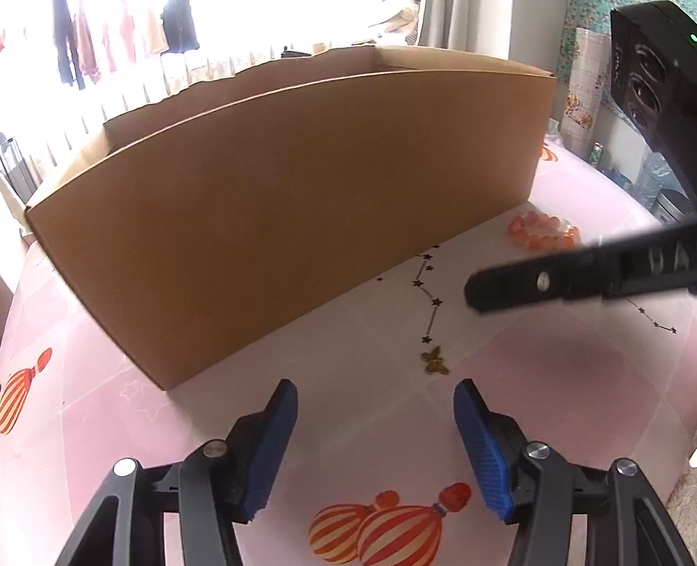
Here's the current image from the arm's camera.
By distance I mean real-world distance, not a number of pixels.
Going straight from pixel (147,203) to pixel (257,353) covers 0.095 m.
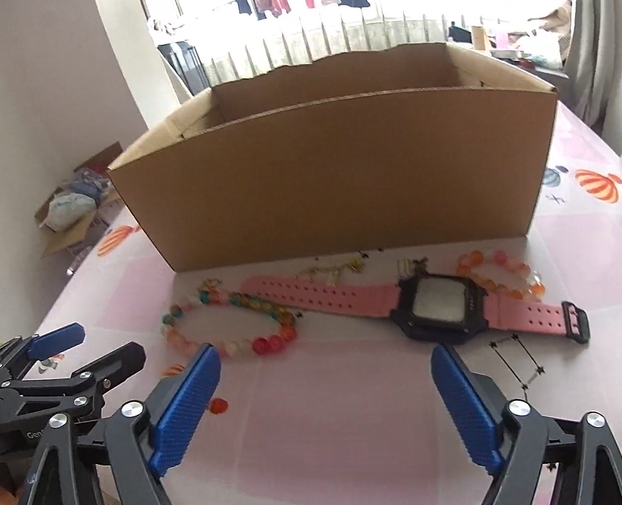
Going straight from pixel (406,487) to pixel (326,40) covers 2.135 m.
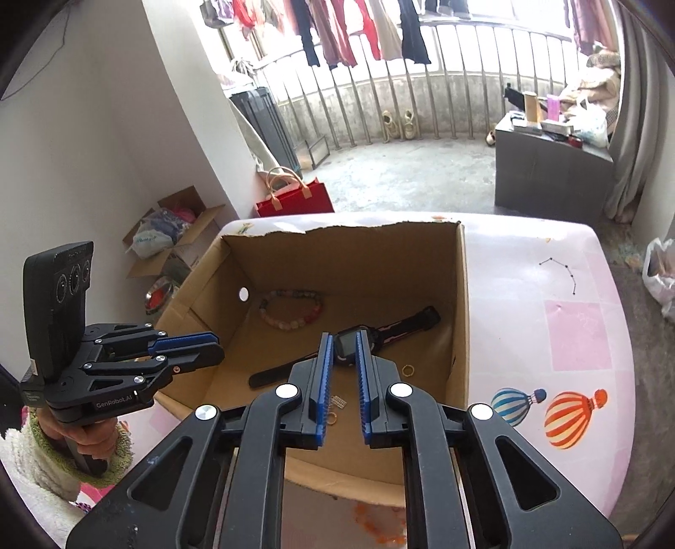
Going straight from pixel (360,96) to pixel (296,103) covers 0.544 m.
